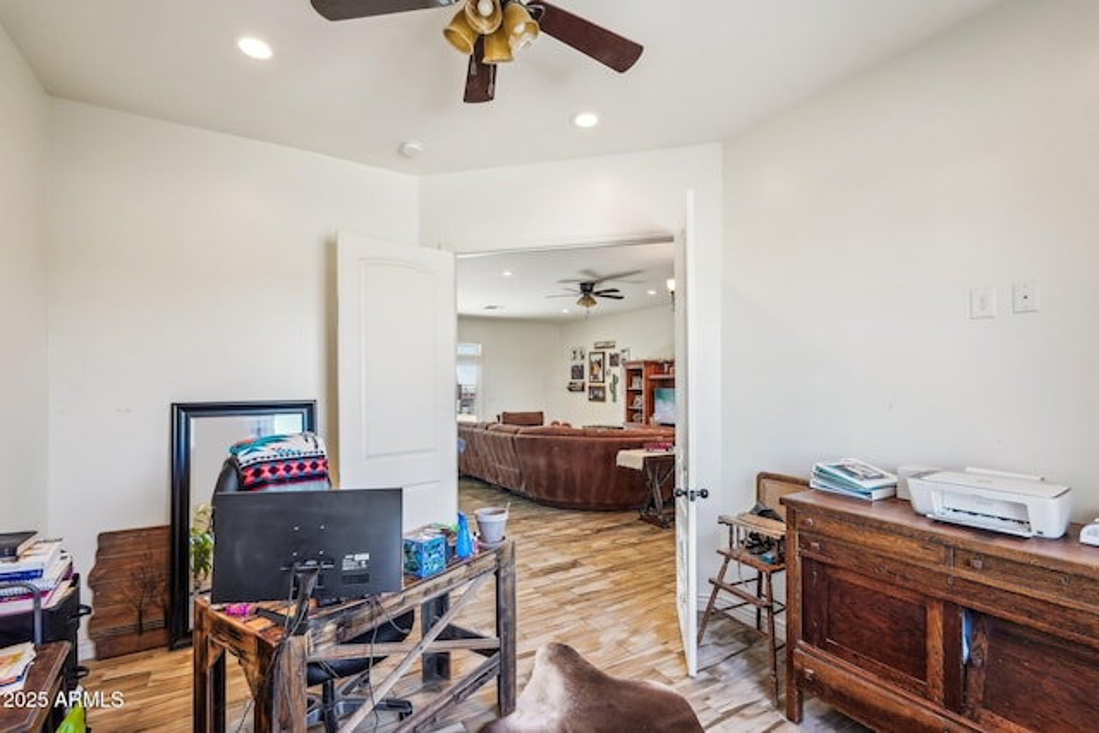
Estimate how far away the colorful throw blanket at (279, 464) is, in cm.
210.5
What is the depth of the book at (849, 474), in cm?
213.4
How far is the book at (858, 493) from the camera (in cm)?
207.4
